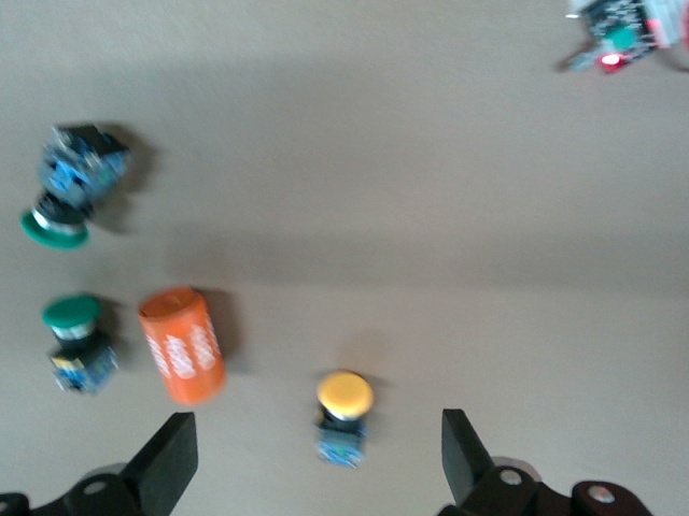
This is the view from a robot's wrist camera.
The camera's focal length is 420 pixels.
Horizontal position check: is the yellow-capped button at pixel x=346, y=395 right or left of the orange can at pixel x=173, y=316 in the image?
right
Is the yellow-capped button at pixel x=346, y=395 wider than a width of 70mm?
no
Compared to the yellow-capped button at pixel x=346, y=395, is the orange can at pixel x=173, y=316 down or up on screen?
up
